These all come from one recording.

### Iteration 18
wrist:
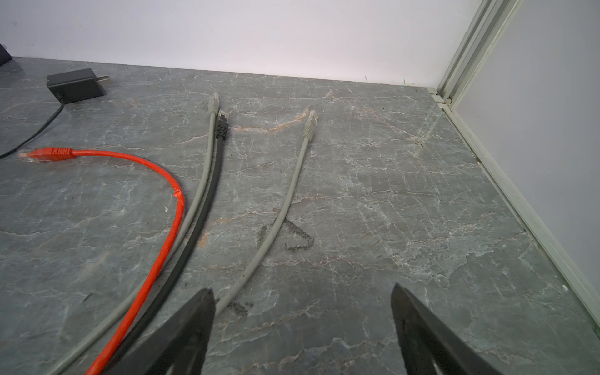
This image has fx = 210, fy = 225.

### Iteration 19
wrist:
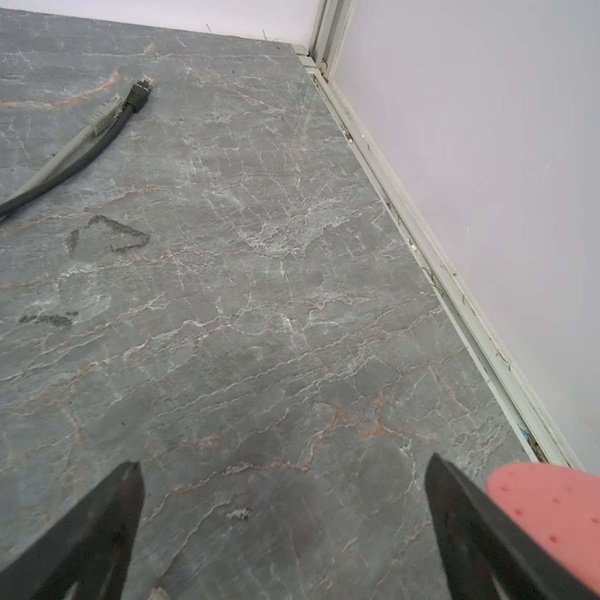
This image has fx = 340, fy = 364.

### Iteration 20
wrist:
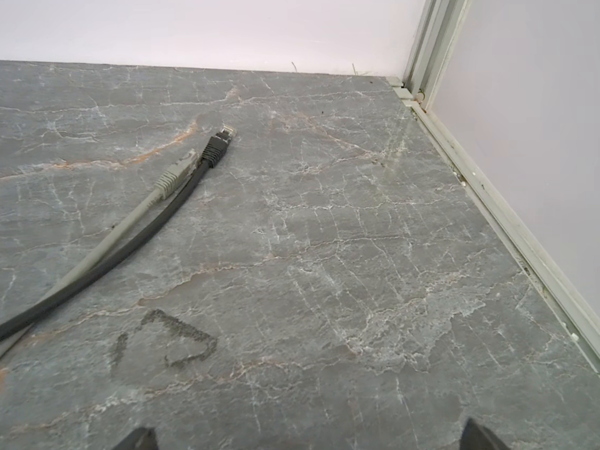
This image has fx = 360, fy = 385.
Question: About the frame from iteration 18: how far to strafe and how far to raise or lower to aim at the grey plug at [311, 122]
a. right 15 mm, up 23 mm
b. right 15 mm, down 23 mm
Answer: a.

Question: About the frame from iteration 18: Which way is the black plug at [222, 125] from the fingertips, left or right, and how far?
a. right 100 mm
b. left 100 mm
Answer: b.

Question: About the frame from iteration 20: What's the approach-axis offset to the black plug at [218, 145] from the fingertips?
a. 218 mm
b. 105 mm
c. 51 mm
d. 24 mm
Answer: a.

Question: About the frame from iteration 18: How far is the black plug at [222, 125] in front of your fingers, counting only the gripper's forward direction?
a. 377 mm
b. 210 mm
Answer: b.

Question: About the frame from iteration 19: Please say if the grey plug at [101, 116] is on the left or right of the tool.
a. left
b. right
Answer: a.

